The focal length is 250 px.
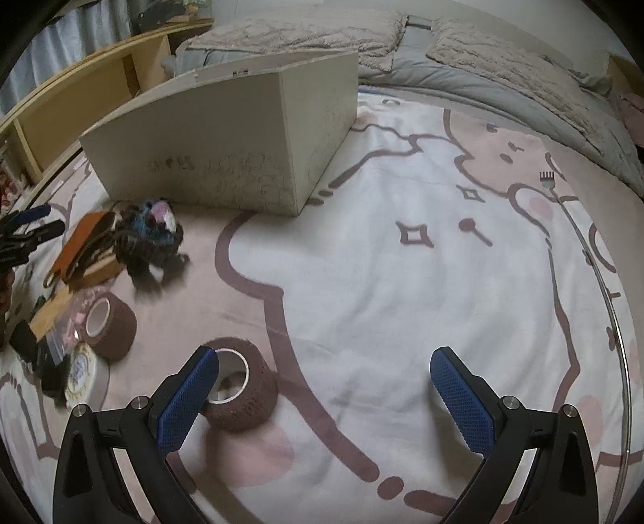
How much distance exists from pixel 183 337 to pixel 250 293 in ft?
0.171

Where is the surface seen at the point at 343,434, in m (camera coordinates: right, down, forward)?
(0.010, 0.084, 0.101)

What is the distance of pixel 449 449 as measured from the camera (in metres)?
0.090

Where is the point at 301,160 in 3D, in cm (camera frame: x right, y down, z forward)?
(-1.6, -7.7, 18.0)

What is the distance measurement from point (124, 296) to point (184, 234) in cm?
7.5

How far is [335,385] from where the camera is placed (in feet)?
0.386

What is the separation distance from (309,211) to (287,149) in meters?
0.061

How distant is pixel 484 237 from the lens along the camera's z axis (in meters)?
0.180

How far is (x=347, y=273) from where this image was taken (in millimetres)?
161

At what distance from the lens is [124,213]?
6.36 inches

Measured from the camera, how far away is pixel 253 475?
0.281ft

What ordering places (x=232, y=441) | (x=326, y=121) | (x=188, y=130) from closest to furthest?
(x=232, y=441) < (x=188, y=130) < (x=326, y=121)

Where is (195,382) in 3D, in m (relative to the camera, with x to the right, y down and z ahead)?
(-0.049, 0.046, 0.080)

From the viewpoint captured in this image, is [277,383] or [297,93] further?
[297,93]

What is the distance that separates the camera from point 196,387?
0.080 meters

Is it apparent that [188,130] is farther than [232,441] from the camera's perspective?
Yes

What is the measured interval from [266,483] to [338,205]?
20.0 cm

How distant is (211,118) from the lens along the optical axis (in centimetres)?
14.3

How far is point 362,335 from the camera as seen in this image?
134 mm

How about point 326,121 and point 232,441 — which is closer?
point 232,441

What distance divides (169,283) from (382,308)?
0.488 ft

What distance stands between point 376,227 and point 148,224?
0.560 feet

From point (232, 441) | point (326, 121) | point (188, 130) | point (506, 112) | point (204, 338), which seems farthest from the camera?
point (506, 112)
